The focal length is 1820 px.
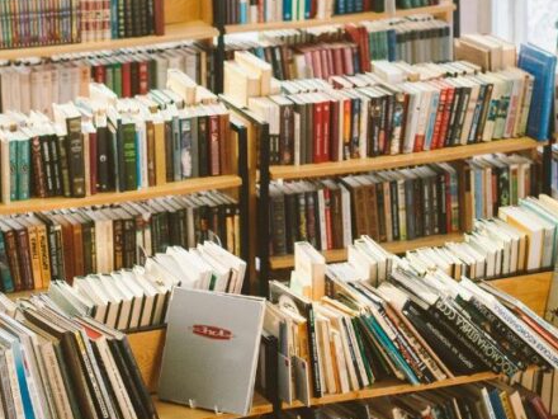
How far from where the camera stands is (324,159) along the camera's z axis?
7.14 m

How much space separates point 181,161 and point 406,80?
3.33ft

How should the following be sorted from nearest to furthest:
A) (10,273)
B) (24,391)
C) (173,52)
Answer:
(24,391) → (10,273) → (173,52)

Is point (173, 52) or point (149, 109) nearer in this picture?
point (149, 109)

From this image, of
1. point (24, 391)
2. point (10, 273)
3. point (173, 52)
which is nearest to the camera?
point (24, 391)

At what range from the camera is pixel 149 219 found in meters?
7.07

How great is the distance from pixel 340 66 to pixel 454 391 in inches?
159

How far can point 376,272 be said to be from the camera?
5.15 m

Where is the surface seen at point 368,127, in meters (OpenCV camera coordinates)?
(0.35, -0.32, 7.14)

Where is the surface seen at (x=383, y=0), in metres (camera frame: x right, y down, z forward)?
(0.52, -1.04, 9.09)

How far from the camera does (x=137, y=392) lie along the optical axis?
4.69m

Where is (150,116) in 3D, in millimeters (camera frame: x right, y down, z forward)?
(-489, -354, 6931)

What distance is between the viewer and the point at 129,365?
15.3 ft

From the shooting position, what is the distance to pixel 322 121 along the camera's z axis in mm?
7082

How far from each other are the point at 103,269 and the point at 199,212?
0.44 metres

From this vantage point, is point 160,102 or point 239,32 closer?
point 160,102

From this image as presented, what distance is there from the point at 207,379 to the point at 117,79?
13.3ft

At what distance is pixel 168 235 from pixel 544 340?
2.43 metres

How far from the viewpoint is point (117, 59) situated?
8.73m

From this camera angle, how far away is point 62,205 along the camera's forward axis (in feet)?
22.3

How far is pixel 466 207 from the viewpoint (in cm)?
744

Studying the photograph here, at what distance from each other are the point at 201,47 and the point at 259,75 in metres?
1.77
